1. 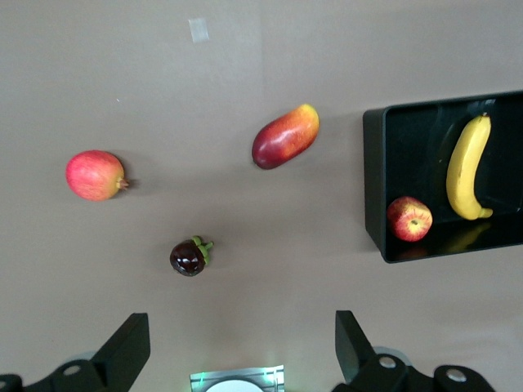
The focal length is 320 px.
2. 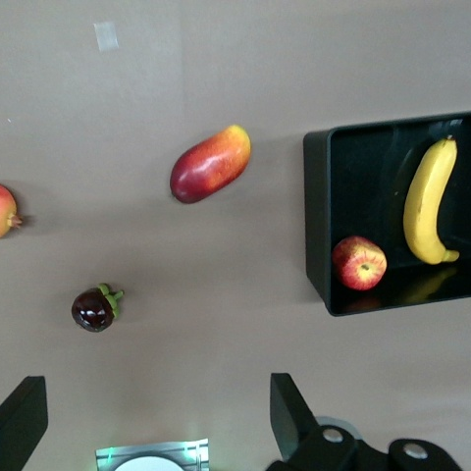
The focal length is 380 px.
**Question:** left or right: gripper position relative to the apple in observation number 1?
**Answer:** Left.

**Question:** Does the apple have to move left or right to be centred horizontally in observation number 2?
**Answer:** Left.

